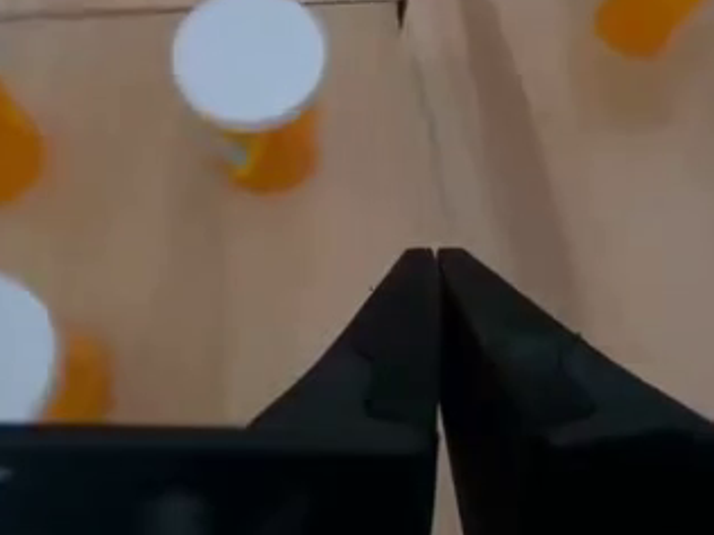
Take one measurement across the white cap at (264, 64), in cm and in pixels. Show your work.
Real size ≈ 4.3 cm
Edges: (177, 36), (319, 83)
Size in pixels = √((319 − 177)² + (83 − 36)²) = 150 px
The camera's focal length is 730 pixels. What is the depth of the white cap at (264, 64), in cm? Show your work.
Distance = focal length × real size / size in pixels = 730 × 4.3 / 150 = 20.9 cm
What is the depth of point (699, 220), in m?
0.32
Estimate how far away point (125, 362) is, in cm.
23.9
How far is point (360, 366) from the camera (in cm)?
6.9
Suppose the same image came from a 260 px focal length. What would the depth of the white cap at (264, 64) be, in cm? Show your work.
Distance = focal length × real size / size in pixels = 260 × 4.3 / 150 = 7.5 cm
